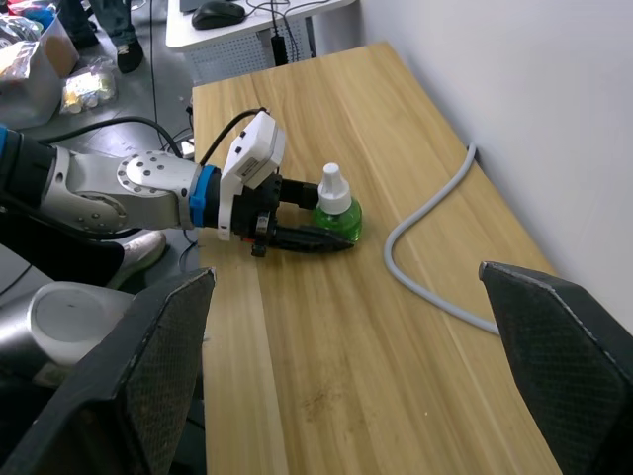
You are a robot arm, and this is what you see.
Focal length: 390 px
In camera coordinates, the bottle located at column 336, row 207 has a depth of 32.0 centimetres.
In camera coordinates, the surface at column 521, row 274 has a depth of 8.7 centimetres.
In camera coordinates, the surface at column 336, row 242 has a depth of 33.7 centimetres.
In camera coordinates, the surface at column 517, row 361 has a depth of 8.7 centimetres.
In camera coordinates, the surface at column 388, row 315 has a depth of 30.6 centimetres.
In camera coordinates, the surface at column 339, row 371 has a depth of 28.5 centimetres.
